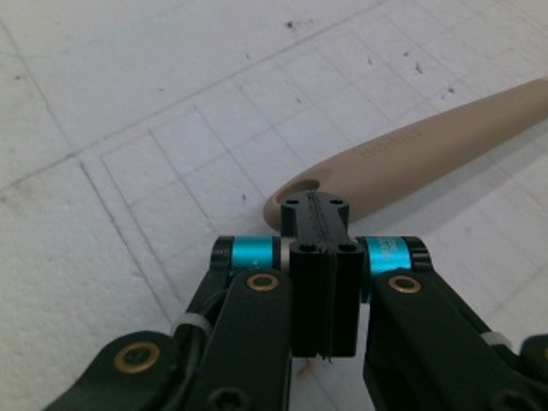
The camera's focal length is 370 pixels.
The segment joining point (430, 72) and the spatula located at (442, 146) has a length of 6.0 centimetres.
Measured from the camera, the closer of point (430, 72) and the spatula located at (442, 146) is the spatula located at (442, 146).
Between point (454, 129) and point (266, 115), the one that lies farther from the camera is point (266, 115).
Looking at point (416, 387) and point (185, 83), the one further back is point (185, 83).
The camera sees point (351, 131) at a depth of 14.3 centimetres.
The distance from the camera to point (327, 355) is 7.8 centimetres.
